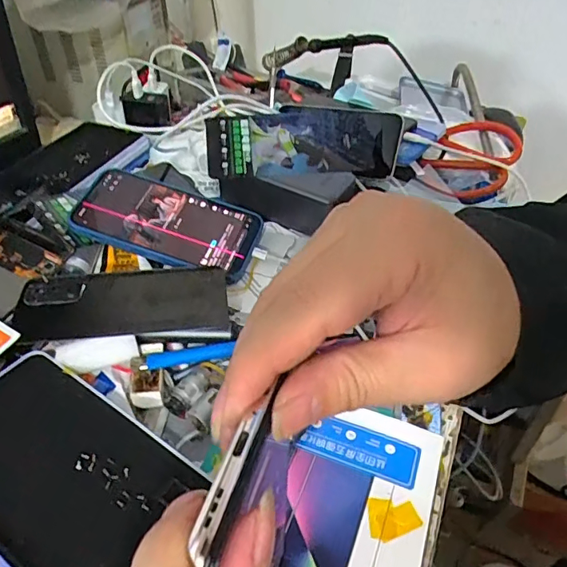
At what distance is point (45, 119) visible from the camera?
0.640m

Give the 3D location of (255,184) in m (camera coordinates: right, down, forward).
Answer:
(-0.026, -0.093, 0.464)

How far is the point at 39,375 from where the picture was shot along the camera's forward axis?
332 millimetres

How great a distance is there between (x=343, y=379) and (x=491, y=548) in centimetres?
101.9

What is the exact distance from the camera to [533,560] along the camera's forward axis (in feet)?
3.129

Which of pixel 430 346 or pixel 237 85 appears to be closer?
pixel 430 346

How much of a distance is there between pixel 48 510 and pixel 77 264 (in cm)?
20.4

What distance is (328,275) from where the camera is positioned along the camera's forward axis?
155mm

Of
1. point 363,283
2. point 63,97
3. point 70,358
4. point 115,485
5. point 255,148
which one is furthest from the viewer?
point 63,97

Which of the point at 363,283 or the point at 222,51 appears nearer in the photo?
the point at 363,283

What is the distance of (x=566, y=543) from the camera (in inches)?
34.01

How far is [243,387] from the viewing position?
0.491 feet

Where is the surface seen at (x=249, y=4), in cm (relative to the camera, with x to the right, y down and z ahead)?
(-6.1, -50.1, 88.0)

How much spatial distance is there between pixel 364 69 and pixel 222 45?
22.3 centimetres

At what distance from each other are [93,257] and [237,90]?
393 millimetres

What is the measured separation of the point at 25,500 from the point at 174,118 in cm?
55.8

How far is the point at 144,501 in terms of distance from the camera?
281mm

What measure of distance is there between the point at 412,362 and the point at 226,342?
0.731ft

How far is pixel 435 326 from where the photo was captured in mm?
164

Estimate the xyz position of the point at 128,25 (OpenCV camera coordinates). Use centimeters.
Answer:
(-19.4, -32.2, 61.4)

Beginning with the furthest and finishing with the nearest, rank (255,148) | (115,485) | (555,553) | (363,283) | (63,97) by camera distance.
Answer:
(555,553)
(63,97)
(255,148)
(115,485)
(363,283)

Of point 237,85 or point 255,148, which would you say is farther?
point 237,85

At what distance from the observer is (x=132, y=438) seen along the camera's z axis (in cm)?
30.5
